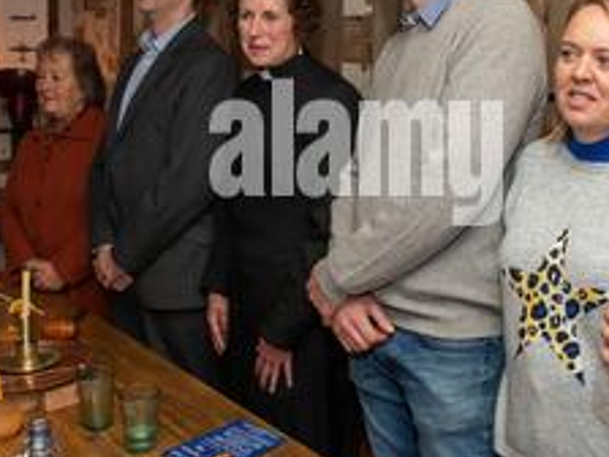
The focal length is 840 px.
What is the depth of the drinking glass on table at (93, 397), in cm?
163.0
